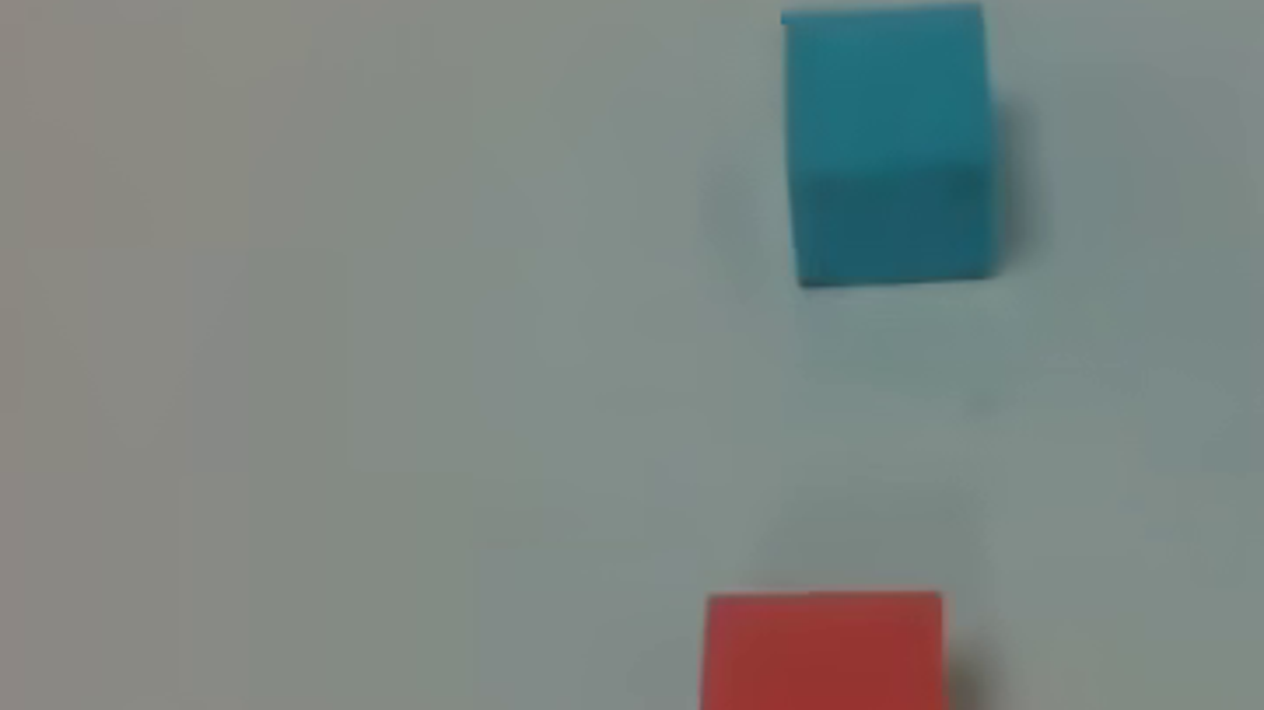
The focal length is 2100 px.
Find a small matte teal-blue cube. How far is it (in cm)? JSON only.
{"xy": [894, 134], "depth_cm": 37.9}
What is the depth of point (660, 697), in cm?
35.8
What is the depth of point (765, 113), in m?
0.427
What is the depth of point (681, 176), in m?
0.419
